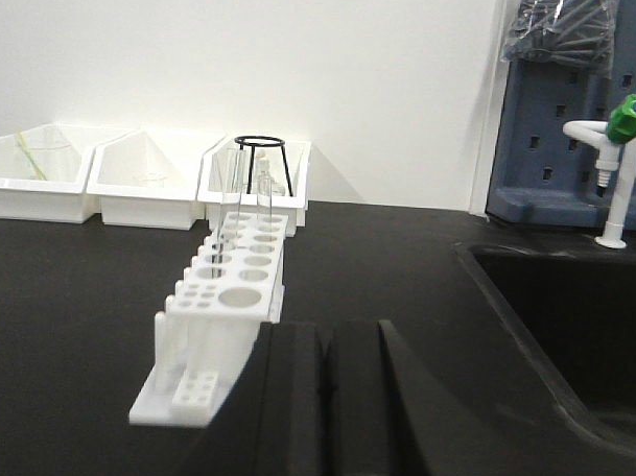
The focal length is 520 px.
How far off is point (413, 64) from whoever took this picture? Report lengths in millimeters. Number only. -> 899
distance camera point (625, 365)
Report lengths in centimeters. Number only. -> 82.4
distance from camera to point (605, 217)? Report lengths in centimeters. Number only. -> 87.2
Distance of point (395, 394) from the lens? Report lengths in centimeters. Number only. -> 8.9
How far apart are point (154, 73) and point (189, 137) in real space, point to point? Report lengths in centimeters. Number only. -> 12.3
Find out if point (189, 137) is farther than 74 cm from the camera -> yes
